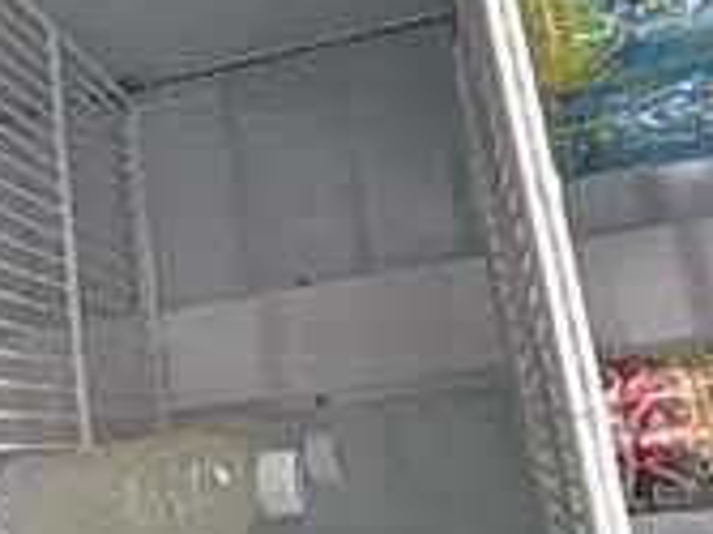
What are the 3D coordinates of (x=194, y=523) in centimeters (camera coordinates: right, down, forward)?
(-7.8, 12.2, 43.8)

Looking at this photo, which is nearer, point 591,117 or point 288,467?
point 288,467

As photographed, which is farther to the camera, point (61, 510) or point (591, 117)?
point (591, 117)

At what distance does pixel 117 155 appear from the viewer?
778mm

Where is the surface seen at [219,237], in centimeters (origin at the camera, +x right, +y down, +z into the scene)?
(-11.6, -2.5, 77.4)

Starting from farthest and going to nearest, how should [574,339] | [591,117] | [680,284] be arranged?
1. [680,284]
2. [591,117]
3. [574,339]

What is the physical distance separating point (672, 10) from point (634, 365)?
0.495ft

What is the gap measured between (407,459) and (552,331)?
0.36 m

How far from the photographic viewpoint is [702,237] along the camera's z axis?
707mm

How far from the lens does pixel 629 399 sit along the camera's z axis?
39.7 centimetres

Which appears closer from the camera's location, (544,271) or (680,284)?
(544,271)

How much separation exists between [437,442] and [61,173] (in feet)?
1.13

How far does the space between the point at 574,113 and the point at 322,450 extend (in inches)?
9.94

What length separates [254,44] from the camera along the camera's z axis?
734mm

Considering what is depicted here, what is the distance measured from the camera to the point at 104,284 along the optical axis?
73.4cm

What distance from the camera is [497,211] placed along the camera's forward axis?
692mm

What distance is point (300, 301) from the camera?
74.0 cm

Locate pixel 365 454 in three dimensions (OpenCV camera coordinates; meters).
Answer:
(0.004, 0.145, 0.729)

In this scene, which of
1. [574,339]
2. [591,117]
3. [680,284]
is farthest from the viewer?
[680,284]

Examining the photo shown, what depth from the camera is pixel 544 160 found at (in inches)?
15.14

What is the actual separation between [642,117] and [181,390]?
0.40m

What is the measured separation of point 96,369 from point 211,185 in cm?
19.1

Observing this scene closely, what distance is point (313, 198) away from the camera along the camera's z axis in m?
0.77
